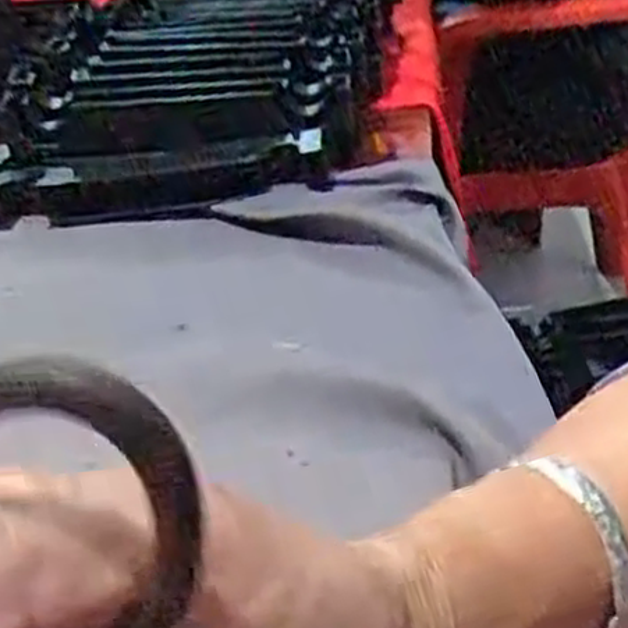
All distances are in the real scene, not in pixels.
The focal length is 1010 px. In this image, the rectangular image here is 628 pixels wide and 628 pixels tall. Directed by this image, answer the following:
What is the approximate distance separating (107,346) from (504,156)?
2.140 ft

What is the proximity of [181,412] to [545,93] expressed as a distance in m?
0.666

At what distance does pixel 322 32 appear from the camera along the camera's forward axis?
63.8cm

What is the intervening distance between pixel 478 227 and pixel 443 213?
0.593 meters

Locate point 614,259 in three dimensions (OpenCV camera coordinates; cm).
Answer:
(40.9, -7.4, 136.4)

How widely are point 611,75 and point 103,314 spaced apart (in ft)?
2.263

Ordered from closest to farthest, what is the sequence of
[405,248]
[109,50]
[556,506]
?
[556,506], [405,248], [109,50]

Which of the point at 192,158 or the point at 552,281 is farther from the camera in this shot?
the point at 552,281

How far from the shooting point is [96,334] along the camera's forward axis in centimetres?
48.5

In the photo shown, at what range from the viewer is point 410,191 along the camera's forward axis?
1.852 ft

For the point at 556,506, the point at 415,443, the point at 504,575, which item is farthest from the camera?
the point at 415,443

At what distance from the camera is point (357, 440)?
1.289 ft

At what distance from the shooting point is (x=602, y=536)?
23.0cm

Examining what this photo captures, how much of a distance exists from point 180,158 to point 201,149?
0.49 inches

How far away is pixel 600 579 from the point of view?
0.227 meters

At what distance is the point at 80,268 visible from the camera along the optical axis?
53.8 centimetres

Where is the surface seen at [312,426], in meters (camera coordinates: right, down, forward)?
(-0.001, 0.044, 0.396)

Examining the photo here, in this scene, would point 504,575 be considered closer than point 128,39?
Yes

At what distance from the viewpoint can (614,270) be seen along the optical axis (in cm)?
139.7

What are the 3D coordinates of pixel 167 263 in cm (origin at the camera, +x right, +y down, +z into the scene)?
(-7.4, -2.5, 52.2)

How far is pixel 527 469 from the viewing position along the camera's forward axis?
0.242 m

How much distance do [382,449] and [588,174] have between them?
2.718 feet

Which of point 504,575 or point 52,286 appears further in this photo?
point 52,286
